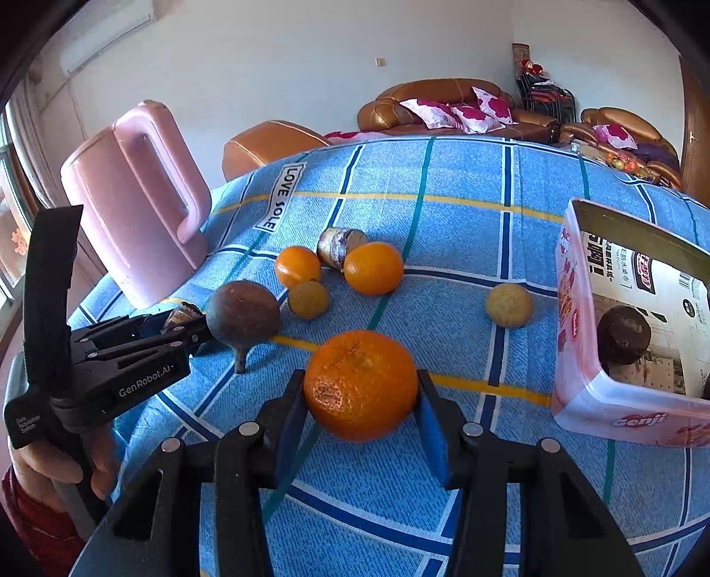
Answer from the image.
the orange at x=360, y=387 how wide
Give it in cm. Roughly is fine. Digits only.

4

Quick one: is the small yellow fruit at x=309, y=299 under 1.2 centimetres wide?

no

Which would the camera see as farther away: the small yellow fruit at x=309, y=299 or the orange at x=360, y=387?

small yellow fruit

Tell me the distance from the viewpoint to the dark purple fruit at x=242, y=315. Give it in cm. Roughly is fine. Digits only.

15

